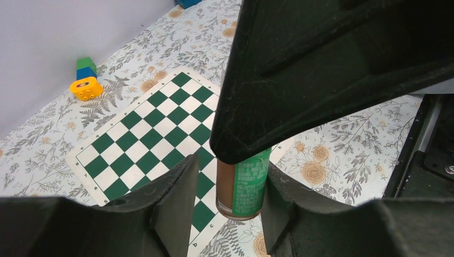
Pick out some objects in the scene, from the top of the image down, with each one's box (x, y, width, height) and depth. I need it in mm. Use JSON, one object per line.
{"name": "green toy block", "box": [77, 57, 20, 17], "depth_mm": 573}
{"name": "blue toy block", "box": [76, 66, 21, 14], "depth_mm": 555}
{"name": "green white checkerboard", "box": [66, 67, 159, 188], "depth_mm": 488}
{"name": "yellow toy block", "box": [70, 77, 33, 24], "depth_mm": 524}

